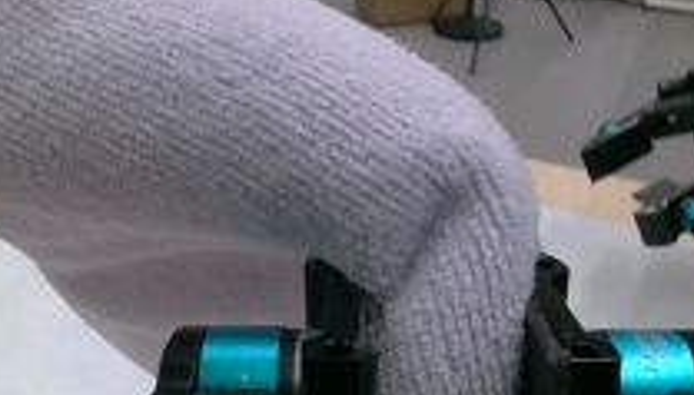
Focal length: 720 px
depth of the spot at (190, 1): 9.3 centimeters
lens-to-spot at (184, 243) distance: 9.8 centimeters
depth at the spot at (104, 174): 9.1 centimeters
